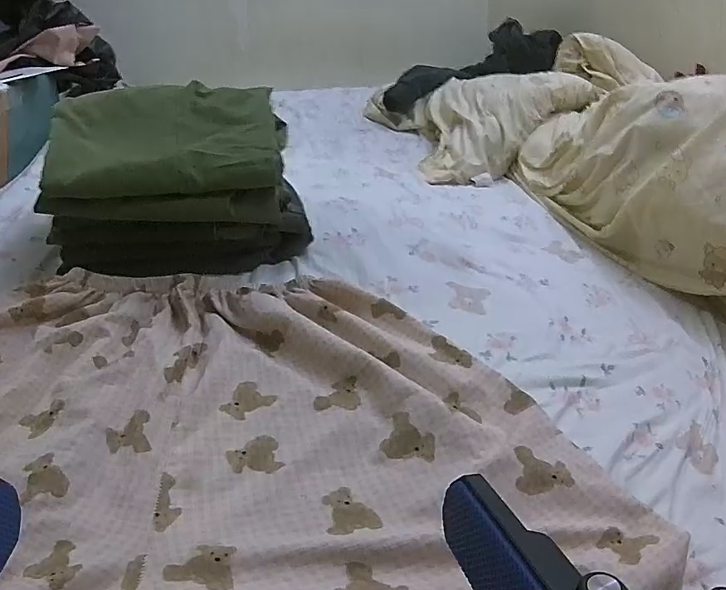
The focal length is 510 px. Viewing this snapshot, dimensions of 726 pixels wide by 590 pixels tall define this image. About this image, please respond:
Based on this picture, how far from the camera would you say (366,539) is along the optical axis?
29.0 cm

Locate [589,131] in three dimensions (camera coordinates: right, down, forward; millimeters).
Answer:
(363, -251, 711)

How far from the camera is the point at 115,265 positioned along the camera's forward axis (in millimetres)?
522

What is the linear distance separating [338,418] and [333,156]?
686 mm

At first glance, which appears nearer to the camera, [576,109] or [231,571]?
[231,571]

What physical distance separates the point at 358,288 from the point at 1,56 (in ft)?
3.250

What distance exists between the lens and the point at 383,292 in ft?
1.769

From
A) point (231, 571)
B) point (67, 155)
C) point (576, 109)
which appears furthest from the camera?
point (576, 109)

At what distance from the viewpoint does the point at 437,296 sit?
544mm

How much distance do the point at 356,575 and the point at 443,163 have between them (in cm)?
77.6

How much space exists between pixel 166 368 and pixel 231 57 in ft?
4.583

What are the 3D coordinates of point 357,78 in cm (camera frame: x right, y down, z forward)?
(1.2, -73.6, 164.3)

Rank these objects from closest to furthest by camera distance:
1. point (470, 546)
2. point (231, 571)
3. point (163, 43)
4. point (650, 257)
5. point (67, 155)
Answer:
1. point (470, 546)
2. point (231, 571)
3. point (67, 155)
4. point (650, 257)
5. point (163, 43)

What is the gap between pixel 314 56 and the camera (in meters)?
1.568

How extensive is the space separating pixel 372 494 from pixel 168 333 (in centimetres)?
23.9

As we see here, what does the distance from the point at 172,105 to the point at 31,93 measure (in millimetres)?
631

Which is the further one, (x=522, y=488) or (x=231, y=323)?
(x=231, y=323)

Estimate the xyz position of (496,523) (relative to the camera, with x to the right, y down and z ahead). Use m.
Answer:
(0.029, 0.044, 0.094)

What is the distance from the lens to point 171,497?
30.4 centimetres

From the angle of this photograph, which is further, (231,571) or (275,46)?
(275,46)

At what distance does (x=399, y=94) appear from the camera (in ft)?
3.971

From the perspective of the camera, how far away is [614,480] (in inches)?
13.21

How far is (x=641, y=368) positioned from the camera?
1.512 feet
